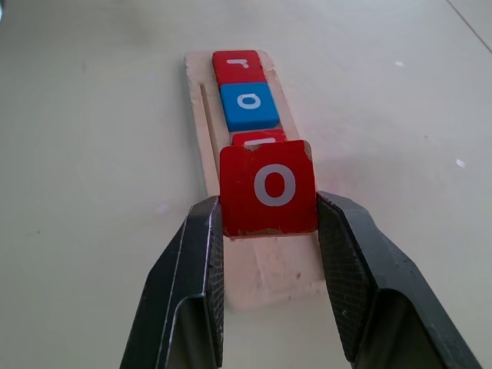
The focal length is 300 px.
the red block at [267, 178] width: 0.030 meters.
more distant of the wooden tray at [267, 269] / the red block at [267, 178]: The wooden tray.
